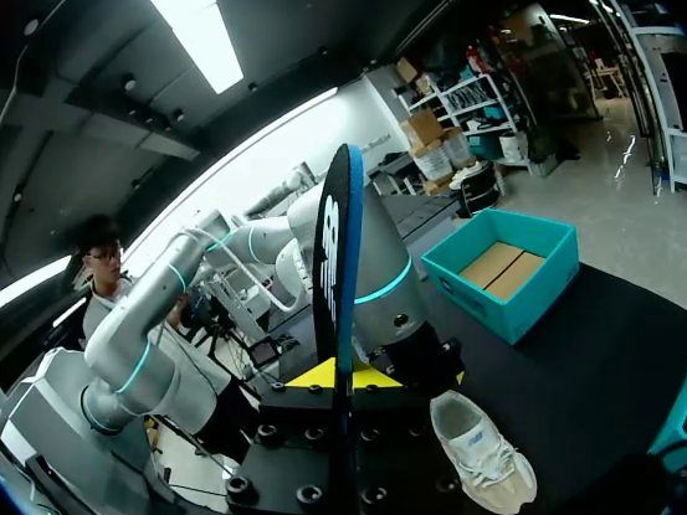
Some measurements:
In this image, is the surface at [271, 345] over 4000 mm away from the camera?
no
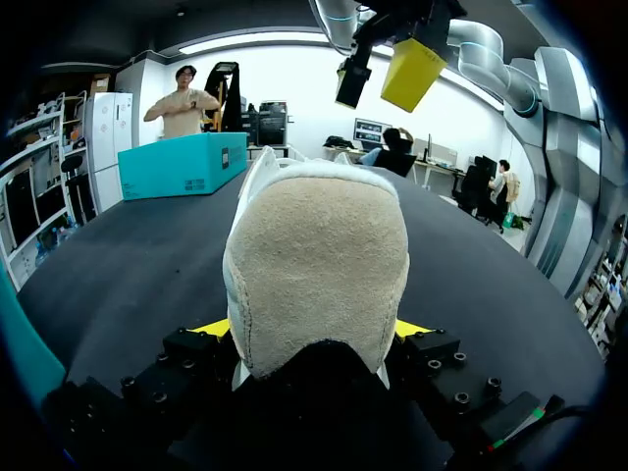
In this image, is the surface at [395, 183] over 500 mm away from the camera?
yes
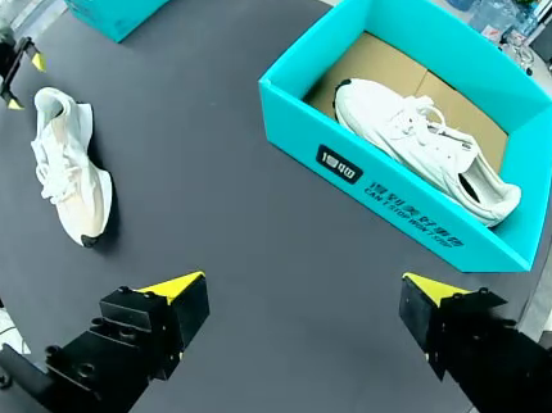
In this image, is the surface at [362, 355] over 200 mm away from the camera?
yes
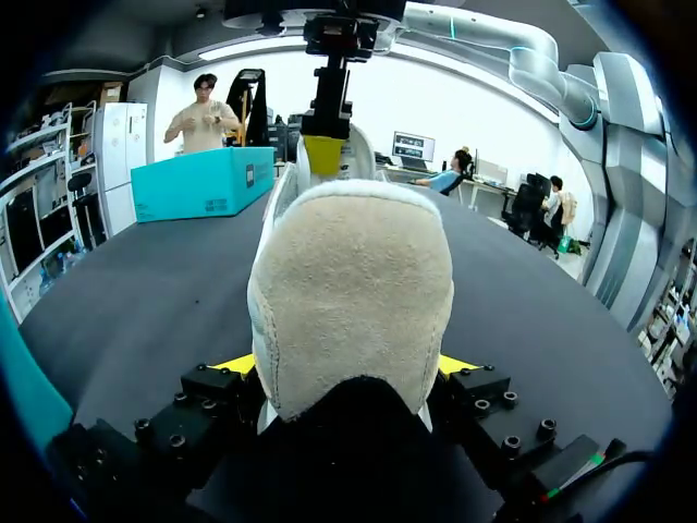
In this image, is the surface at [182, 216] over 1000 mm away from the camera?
no
